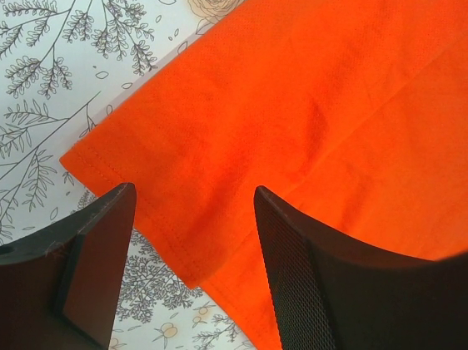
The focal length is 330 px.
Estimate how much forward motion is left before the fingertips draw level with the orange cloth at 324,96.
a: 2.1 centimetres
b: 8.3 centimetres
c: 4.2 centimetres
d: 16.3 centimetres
b

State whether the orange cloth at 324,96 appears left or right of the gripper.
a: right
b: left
a

